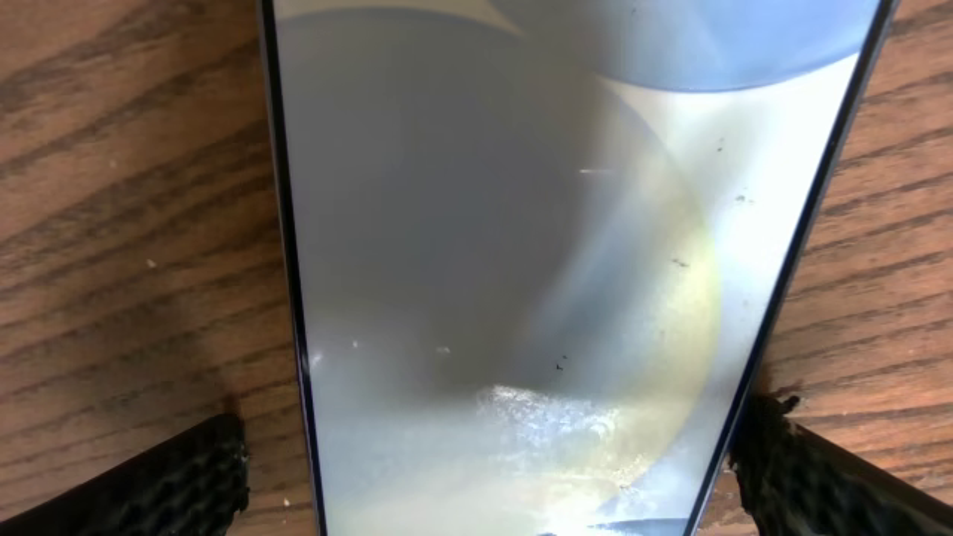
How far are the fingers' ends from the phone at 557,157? 5.7 centimeters
